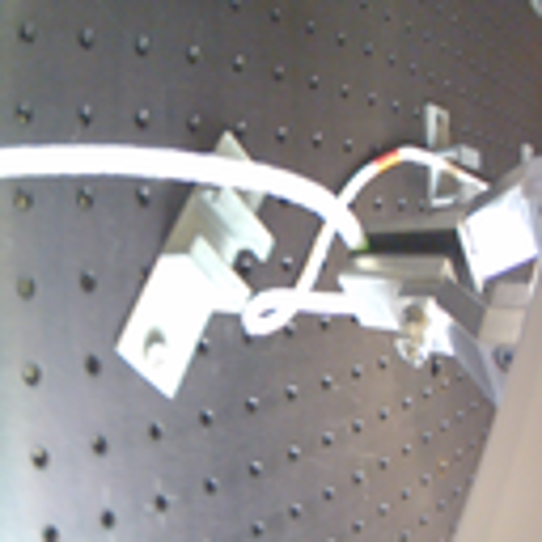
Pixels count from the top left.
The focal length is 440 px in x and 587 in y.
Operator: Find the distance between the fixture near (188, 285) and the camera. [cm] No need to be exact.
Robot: 18 cm
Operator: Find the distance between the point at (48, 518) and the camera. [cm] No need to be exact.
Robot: 15 cm
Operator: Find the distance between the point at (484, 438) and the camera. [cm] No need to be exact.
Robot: 36 cm
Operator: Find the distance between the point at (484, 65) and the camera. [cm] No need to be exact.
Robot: 37 cm
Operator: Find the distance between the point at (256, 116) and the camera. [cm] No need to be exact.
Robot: 21 cm
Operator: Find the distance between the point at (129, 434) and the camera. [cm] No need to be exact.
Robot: 17 cm
